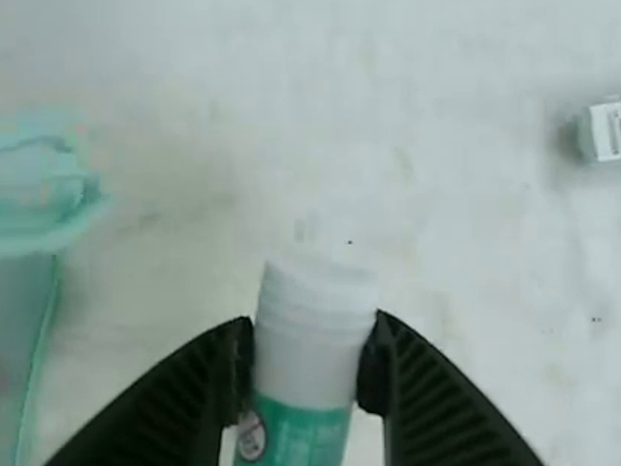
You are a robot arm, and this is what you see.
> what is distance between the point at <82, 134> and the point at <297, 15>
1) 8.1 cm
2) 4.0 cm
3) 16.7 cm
1
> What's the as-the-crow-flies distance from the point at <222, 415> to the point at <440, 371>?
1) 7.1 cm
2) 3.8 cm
2
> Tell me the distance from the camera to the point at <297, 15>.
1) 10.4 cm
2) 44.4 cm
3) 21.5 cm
3
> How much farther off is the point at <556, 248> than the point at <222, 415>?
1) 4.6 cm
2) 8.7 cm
2
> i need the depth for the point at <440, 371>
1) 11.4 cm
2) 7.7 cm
1
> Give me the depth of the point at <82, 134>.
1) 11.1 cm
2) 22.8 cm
2
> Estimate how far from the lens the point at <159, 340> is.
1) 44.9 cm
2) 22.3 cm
2
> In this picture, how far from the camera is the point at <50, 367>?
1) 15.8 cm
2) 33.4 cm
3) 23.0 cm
3
